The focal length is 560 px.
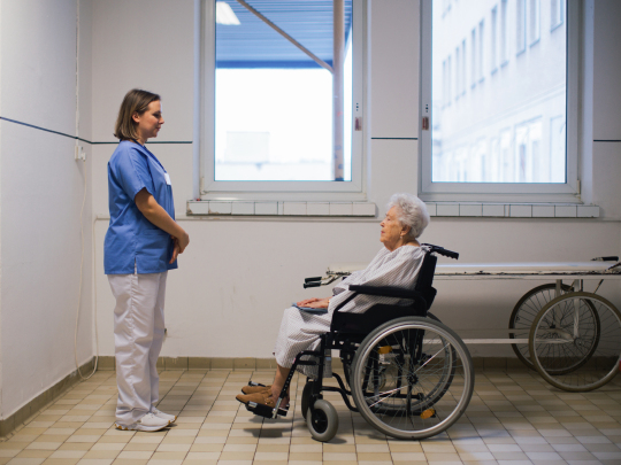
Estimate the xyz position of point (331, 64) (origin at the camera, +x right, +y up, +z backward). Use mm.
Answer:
(143, 1123, -3731)

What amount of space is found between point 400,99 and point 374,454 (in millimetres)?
2154

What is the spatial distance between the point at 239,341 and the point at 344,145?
1454 mm

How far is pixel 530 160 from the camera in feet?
12.2

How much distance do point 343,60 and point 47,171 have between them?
6.45ft

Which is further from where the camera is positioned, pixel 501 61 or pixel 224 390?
pixel 501 61

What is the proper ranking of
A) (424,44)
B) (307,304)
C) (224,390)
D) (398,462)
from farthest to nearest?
(424,44), (224,390), (307,304), (398,462)

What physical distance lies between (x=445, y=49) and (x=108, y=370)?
3.00 meters

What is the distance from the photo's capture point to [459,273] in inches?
111

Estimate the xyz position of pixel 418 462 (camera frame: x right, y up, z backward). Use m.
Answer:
(0.42, -0.89, -2.16)

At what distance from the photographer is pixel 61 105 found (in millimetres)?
3042

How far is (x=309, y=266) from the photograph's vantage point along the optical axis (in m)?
3.52

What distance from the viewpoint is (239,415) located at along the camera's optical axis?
106 inches

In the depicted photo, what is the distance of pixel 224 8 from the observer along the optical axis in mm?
3716

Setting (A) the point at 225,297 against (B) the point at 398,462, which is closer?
(B) the point at 398,462

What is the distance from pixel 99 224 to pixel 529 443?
269cm

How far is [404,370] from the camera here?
233 cm

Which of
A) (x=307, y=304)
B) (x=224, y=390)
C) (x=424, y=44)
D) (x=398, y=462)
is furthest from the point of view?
(x=424, y=44)

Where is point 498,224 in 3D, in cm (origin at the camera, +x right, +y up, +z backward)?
(119, 5, -351)

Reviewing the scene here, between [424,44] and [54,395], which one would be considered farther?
[424,44]

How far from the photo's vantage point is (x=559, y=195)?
367cm

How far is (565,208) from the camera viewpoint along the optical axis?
3.46 metres

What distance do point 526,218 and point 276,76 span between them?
1.87 meters
